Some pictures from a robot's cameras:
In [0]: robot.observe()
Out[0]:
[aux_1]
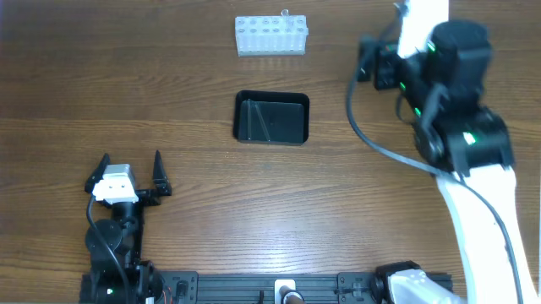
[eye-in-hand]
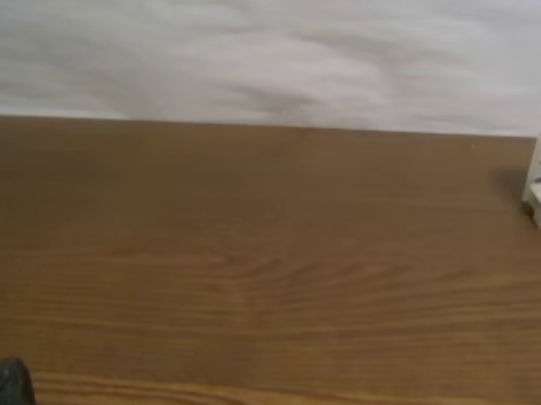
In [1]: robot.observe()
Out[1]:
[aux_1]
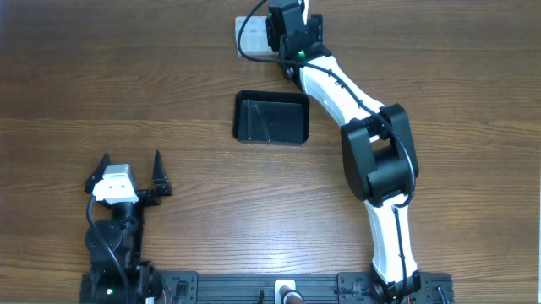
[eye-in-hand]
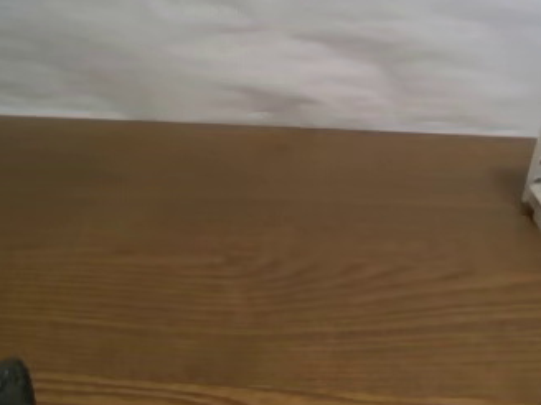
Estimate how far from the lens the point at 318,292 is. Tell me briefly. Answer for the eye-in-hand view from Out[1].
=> It's roughly 38.2 cm from the lens.
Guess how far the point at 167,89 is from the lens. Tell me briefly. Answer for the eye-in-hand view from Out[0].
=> Approximately 63.6 cm.
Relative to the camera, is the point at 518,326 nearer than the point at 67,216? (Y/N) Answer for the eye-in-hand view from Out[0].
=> Y
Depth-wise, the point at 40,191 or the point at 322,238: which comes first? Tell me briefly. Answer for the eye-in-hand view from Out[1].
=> The nearer one is the point at 322,238.
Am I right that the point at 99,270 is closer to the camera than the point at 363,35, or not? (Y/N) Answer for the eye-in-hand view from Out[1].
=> Y
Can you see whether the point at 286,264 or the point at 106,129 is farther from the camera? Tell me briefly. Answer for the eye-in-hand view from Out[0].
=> It would be the point at 106,129.
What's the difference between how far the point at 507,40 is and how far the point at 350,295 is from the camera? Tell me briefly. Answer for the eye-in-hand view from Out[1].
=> 17.9 cm more distance.
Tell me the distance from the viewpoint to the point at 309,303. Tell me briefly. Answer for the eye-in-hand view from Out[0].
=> 37.2 cm or so.
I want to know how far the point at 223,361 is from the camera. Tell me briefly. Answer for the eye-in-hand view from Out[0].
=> About 32.9 cm from the camera.
